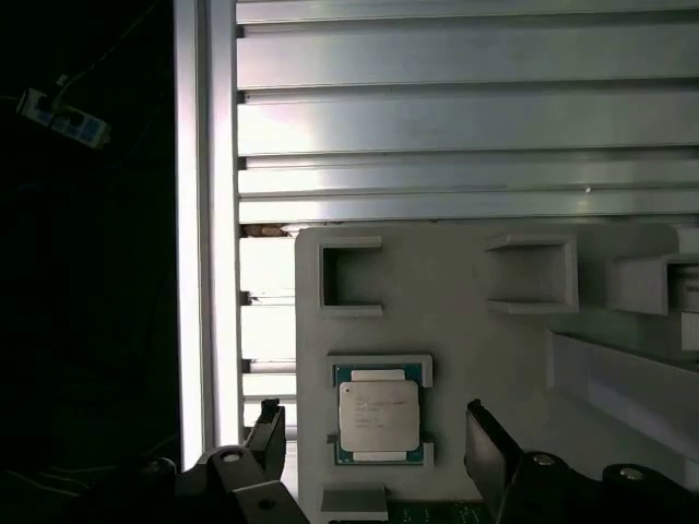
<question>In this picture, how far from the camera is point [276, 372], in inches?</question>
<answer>10.0 inches or so.</answer>
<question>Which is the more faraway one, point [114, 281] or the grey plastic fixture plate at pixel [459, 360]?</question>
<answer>Point [114, 281] is the farther one.</answer>
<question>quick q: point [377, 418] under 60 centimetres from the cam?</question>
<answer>Yep</answer>
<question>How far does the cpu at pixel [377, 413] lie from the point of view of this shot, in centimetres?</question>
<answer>23.1 centimetres from the camera.</answer>
